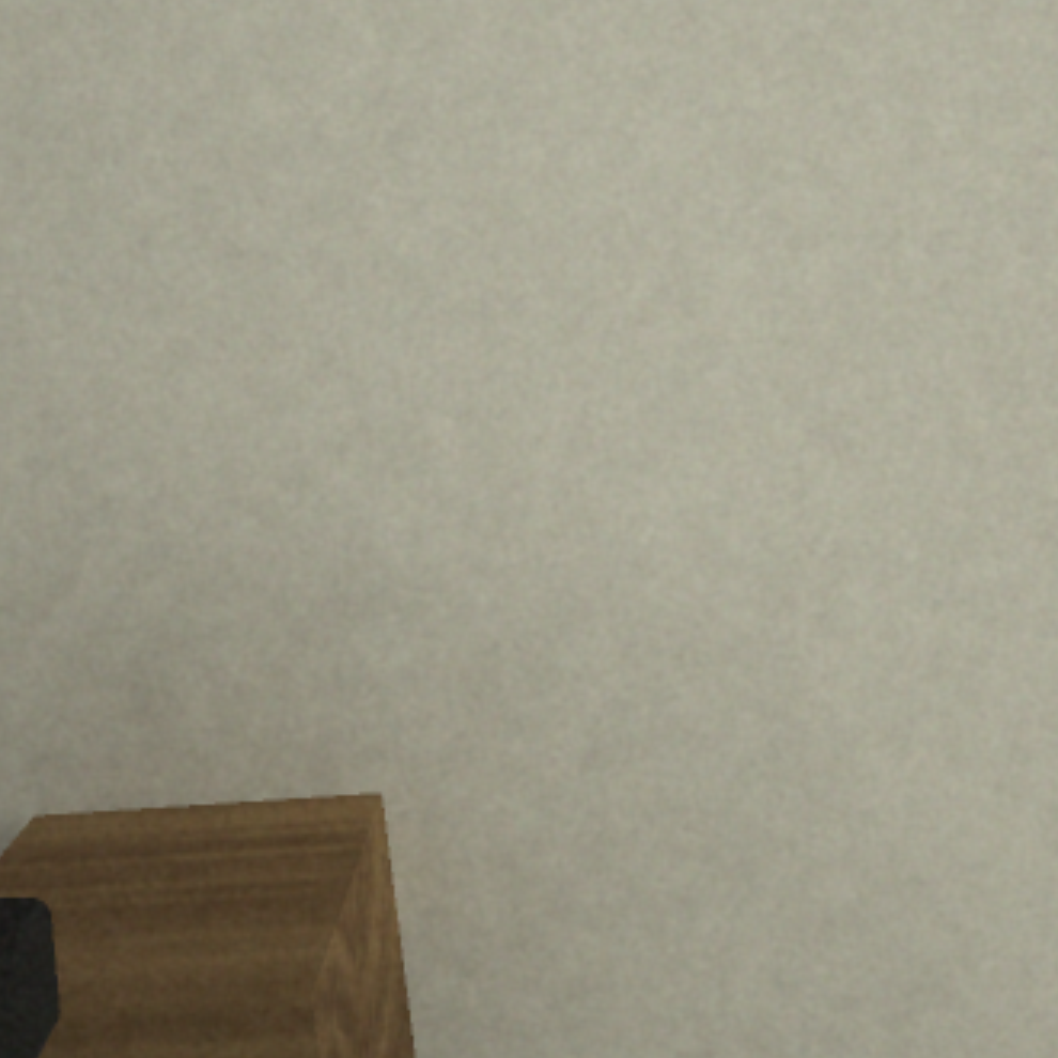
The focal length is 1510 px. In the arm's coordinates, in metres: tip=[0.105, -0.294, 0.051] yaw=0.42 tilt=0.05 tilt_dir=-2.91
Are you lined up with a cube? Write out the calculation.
Cube: pixel (213, 1008)
Going straight down, the gripper lands at: (612, 584)
Error right in the image ≈ -0.042 m
Error up in the image ≈ -0.031 m
Image right, in the arm's axes = (cos(yaw), sin(yaw)) = (cos(0.42), sin(0.42)) = (0.913, 0.408)
Image up, in the arm's axes = (-sin(yaw), cos(yaw)) = (-0.408, 0.913)
Move = error right · image right + error up · image up = -0.042 · (0.913, 0.408) + (-0.031) · (-0.408, 0.913) = (-0.026, -0.045) m
Target = tip + move = (0.105, -0.294) + (-0.026, -0.045) = (0.079, -0.339) m
Distance to move = √((-0.026)² + (-0.045)²) = 0.052 m
Lined up (within 0.02 m)? 0.052 ≥ 0.02, so no
